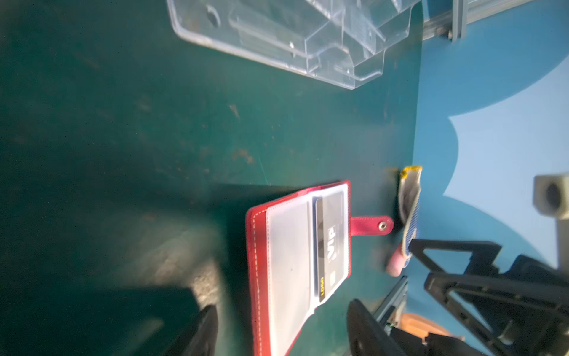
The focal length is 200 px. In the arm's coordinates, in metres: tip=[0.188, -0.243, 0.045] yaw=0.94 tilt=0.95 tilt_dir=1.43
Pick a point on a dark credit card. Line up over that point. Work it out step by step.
Dark credit card: at (327, 243)
Spot straight below the gripper: (252, 285)
Error right in the picture: about 0.087 m
Error up in the picture: about -0.002 m
Picture right, in the arm's axes = (cos(yaw), sin(yaw)) = (cos(0.94), sin(0.94)) = (0.590, 0.808)
Picture up, in the arm's axes = (-sin(yaw), cos(yaw)) = (-0.808, 0.590)
Move = error right * picture right + error up * picture up = 0.087 * (0.590, 0.808) + (-0.002) * (-0.808, 0.590) = (0.053, 0.069) m
Goal = tip + move = (0.188, -0.243) + (0.053, 0.069) = (0.241, -0.174) m
Length of the move = sqrt(0.053^2 + 0.069^2) = 0.087 m
Lined up before the move (within 0.02 m)? 0.087 >= 0.02, so no
